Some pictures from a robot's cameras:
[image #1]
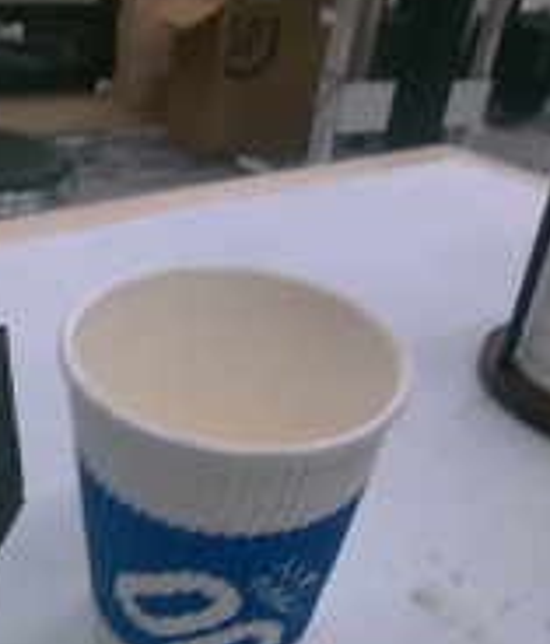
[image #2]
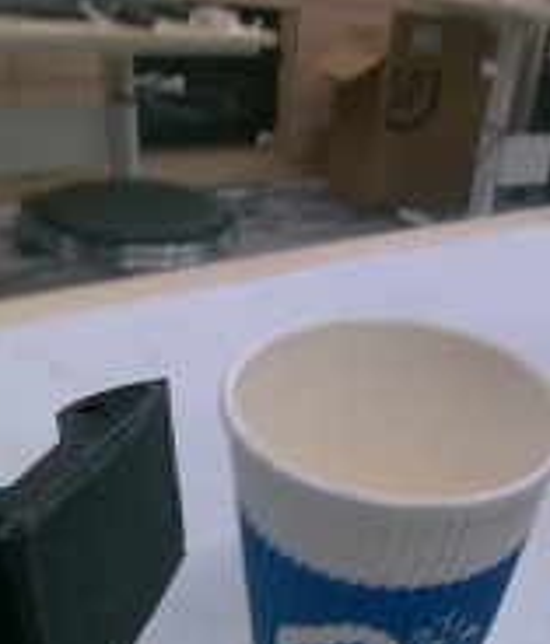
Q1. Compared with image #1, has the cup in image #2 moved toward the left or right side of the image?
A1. Right.

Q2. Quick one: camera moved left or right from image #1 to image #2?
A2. Left.

